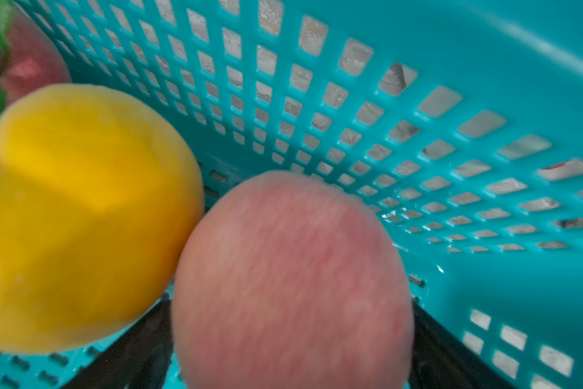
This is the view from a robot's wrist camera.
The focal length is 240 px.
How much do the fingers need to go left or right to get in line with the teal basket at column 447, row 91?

Probably 3.5 centimeters right.

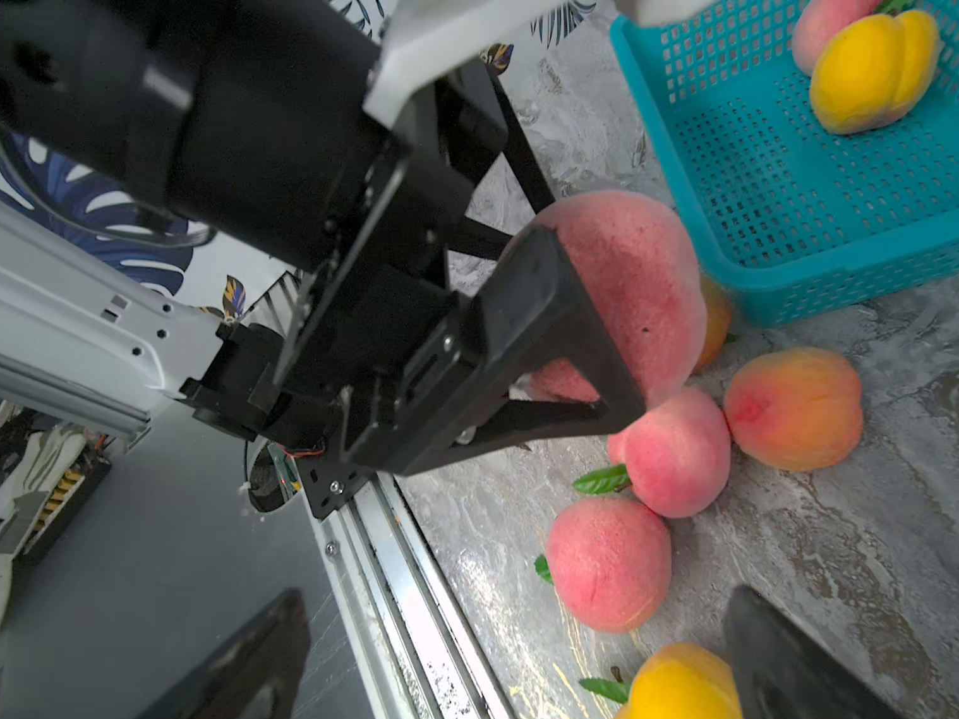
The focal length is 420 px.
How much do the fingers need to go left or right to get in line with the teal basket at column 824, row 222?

Probably 24.4 centimeters right.

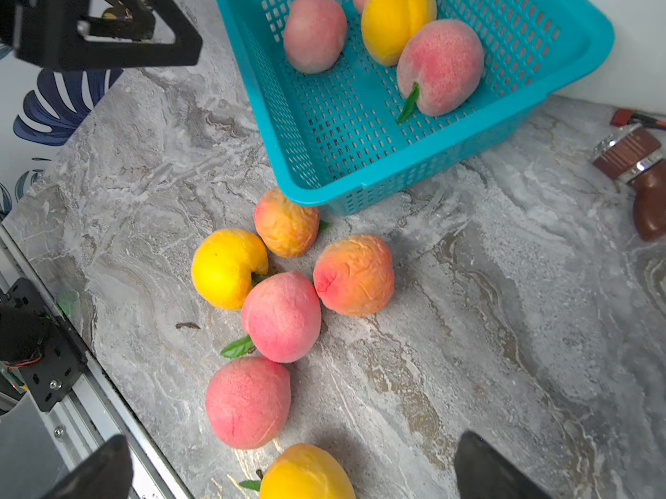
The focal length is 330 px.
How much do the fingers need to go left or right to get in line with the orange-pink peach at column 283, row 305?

Probably 1.3 centimeters left.

